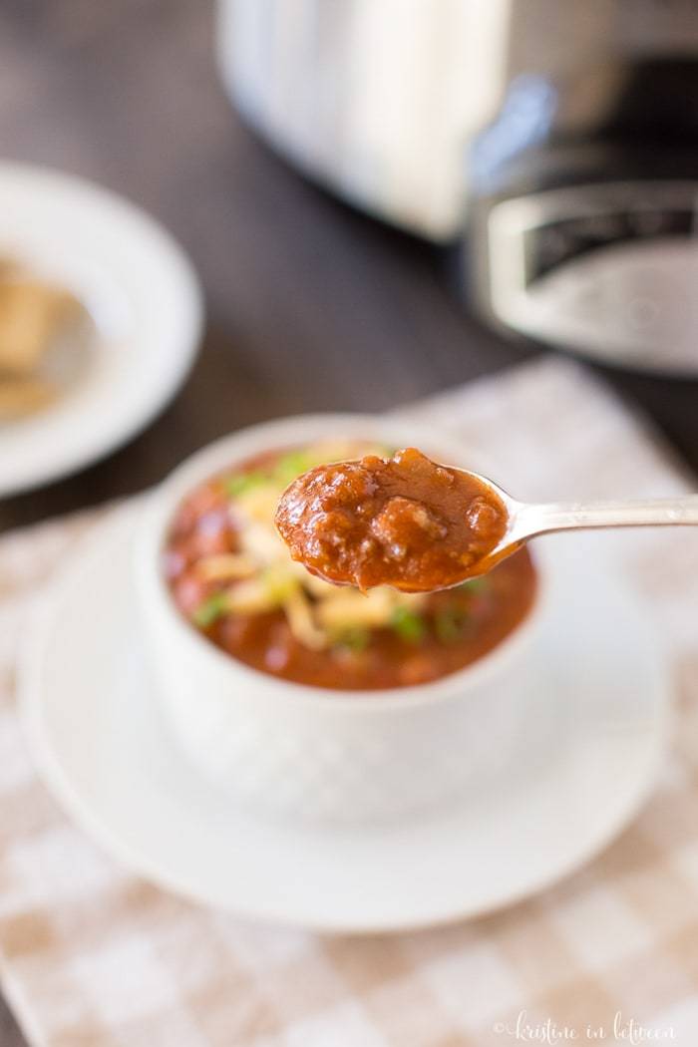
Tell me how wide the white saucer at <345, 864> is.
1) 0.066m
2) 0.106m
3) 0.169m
3)
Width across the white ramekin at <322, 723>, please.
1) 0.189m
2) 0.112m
2)
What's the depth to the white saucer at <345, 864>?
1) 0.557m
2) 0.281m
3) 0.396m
1)
